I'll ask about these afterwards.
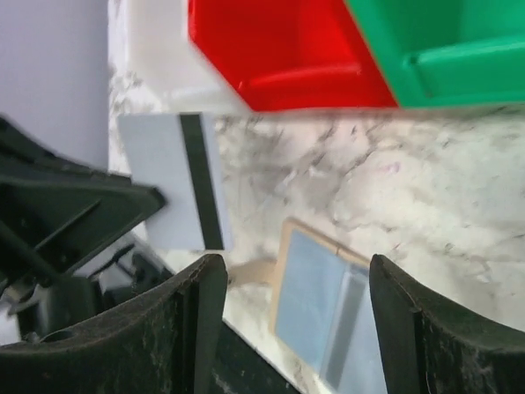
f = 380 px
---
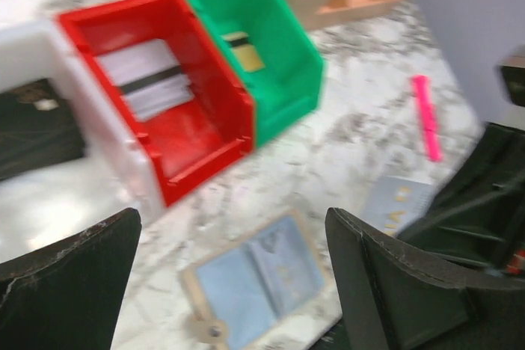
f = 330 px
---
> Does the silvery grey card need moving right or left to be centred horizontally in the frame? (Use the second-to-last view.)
right
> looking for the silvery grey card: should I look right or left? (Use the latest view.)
right
